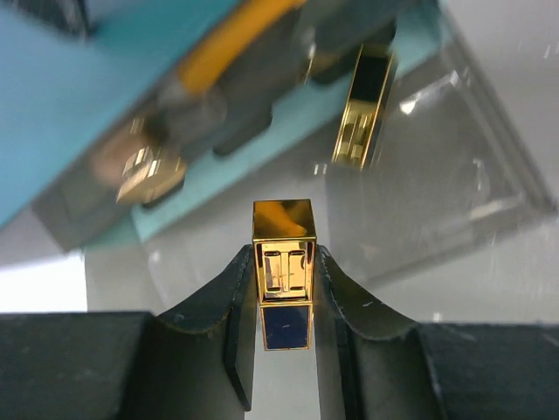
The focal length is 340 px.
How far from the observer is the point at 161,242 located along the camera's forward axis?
1.160 ft

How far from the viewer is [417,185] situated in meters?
0.24

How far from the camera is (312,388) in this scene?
28.7 centimetres

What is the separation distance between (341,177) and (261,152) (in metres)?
0.07

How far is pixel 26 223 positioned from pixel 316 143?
20.4 centimetres

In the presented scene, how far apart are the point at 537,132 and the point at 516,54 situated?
0.05 meters

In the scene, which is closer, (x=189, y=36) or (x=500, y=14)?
(x=189, y=36)

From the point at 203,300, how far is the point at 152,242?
0.30 metres

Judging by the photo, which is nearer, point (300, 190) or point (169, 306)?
point (300, 190)

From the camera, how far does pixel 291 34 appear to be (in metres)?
0.16

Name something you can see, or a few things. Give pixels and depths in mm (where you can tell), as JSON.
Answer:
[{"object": "clear drawer", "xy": [454, 193]}, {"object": "gold-and-black case", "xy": [284, 280], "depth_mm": 137}]

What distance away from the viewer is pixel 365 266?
259 mm

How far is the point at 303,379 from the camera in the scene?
29.0cm

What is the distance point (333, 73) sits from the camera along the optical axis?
24.6cm

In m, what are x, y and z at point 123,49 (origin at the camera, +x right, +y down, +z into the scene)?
(-0.067, -0.067, 0.141)

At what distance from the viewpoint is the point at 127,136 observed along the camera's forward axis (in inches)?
6.79

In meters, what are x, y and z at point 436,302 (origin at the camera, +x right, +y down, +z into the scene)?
(0.107, 0.064, 0.238)

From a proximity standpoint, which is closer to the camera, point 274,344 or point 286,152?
point 274,344
